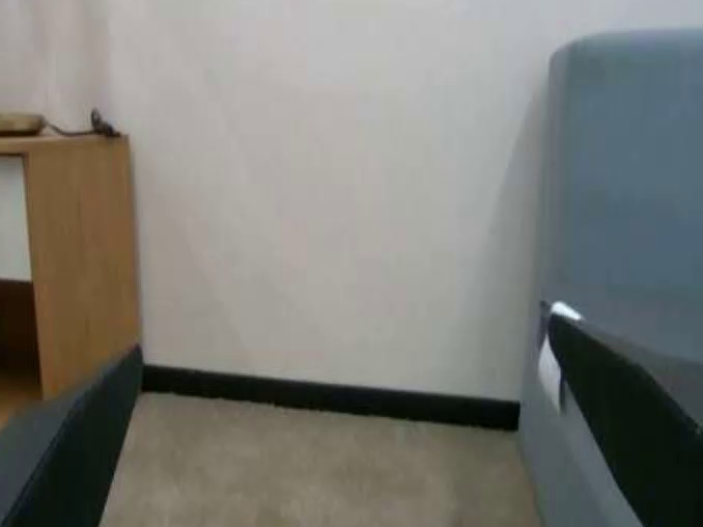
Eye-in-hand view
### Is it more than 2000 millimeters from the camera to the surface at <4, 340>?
No

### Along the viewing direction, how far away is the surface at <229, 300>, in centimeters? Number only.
108

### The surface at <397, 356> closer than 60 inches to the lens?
Yes

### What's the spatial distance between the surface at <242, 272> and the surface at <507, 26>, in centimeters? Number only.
62

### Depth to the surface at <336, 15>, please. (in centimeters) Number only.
97

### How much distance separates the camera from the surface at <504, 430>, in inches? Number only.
42

